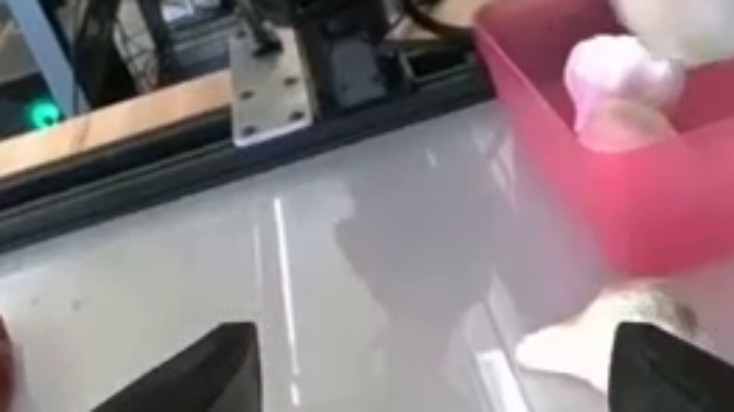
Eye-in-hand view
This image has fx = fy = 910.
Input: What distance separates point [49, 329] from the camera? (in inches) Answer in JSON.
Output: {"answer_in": 18.5}
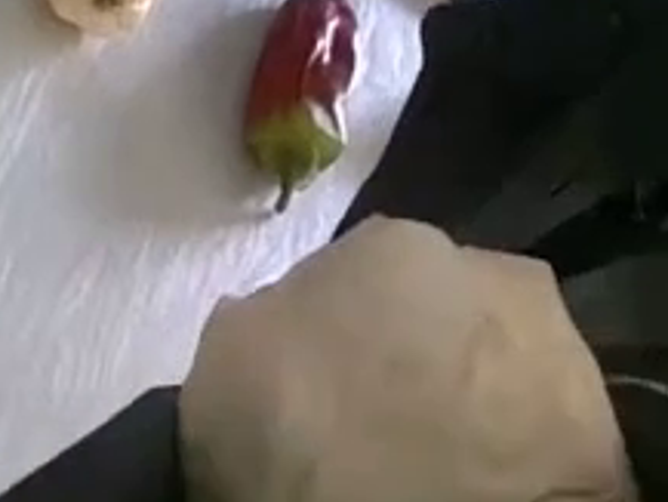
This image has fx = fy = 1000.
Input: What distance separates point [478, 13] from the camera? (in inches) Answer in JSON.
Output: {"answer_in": 7.2}
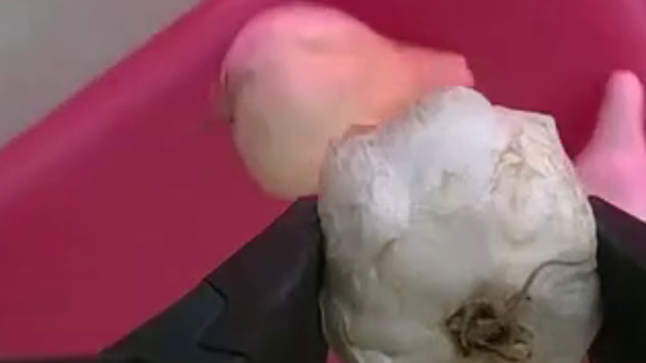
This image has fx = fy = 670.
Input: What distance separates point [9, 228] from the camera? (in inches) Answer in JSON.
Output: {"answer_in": 8.9}
